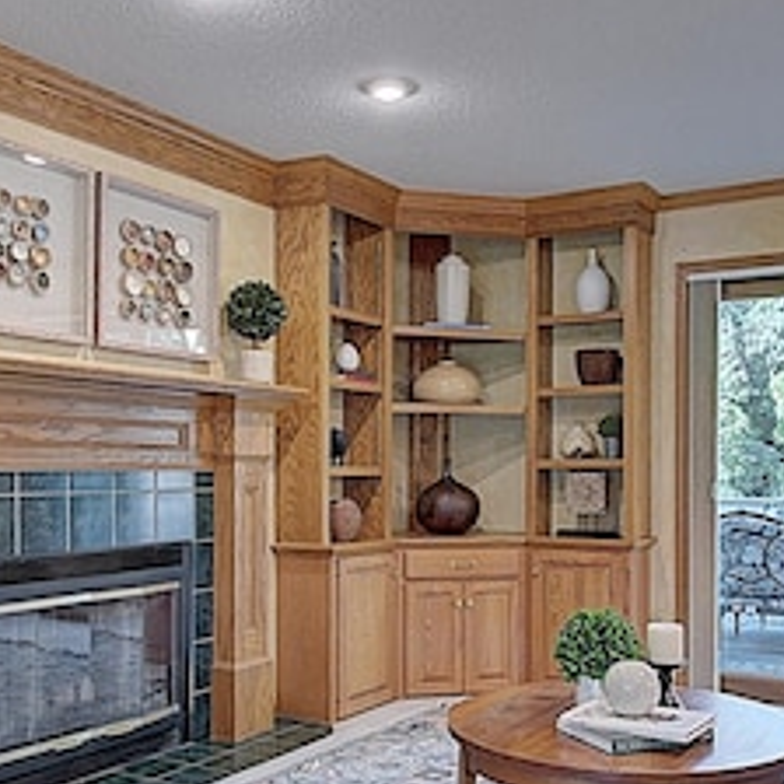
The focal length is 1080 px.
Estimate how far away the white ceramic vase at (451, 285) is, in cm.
558.6
